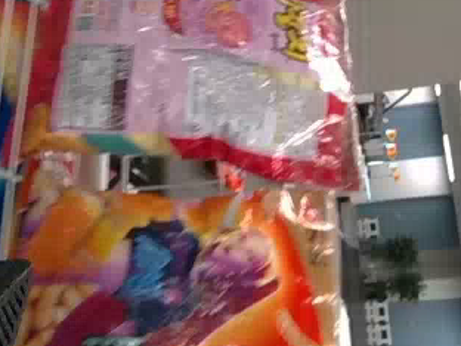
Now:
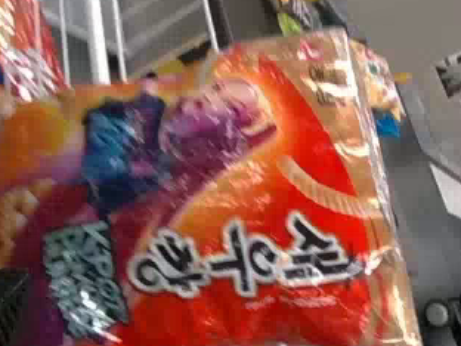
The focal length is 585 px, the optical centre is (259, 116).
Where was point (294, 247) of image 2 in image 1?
out of view
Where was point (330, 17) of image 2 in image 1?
hidden
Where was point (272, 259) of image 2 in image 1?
out of view
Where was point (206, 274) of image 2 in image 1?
out of view
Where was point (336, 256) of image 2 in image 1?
out of view
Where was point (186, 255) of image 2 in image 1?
out of view
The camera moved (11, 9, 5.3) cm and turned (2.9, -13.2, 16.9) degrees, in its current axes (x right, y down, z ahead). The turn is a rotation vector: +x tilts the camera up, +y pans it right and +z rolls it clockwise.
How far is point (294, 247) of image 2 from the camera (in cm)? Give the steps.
Same point in image 1: out of view, so can't triangulate
Depth ≈ 24.2 cm
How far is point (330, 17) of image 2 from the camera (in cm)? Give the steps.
Same point in image 1: hidden, so can't triangulate
Depth ≈ 157.3 cm
